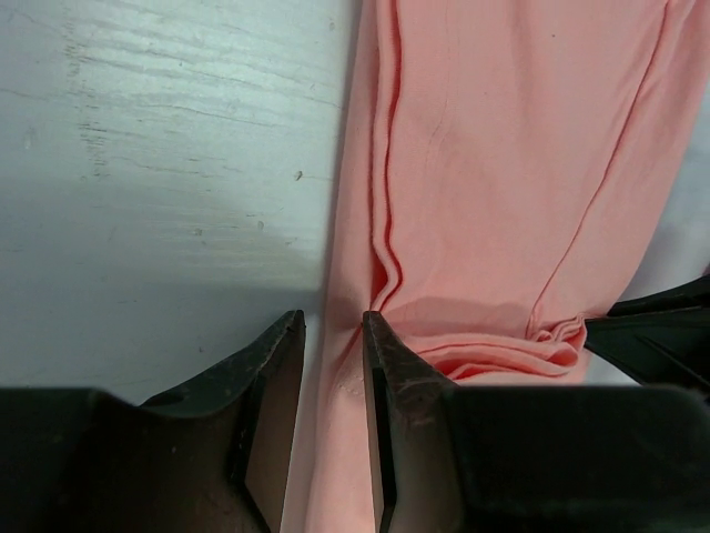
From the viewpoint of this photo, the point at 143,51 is 9.8 cm away.
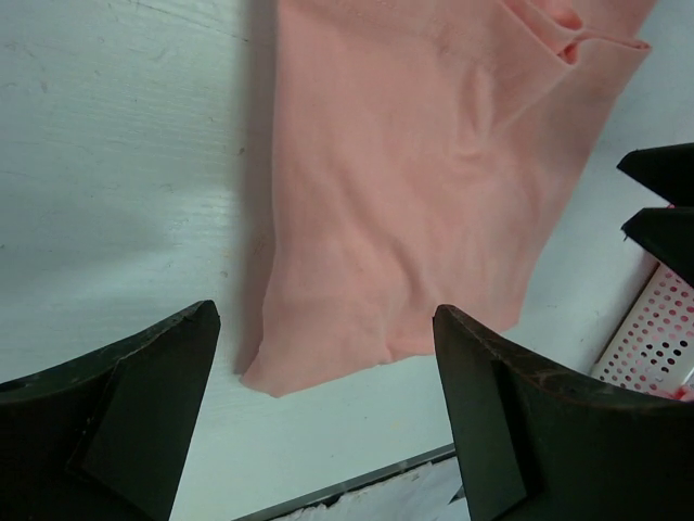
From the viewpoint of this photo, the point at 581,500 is 6.3 cm away.
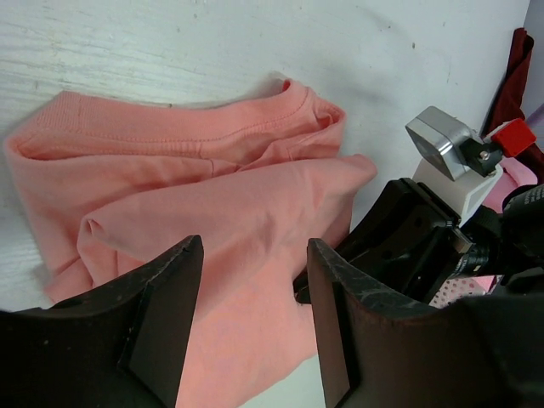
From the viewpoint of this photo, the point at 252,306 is 23.8 cm away.
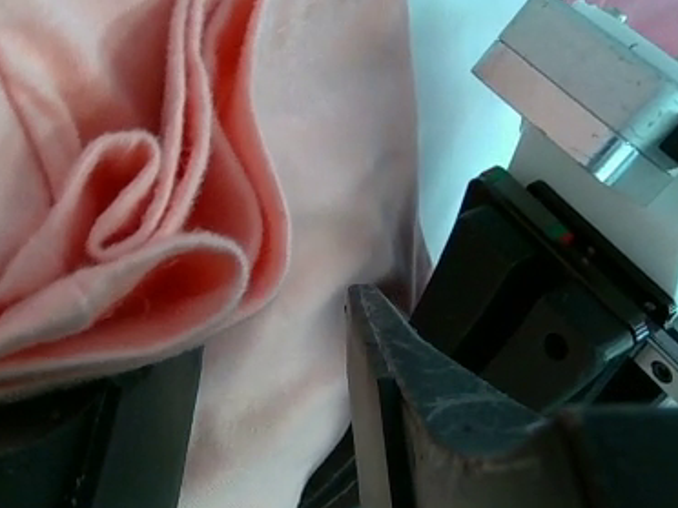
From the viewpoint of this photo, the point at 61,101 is 10.3 cm away.
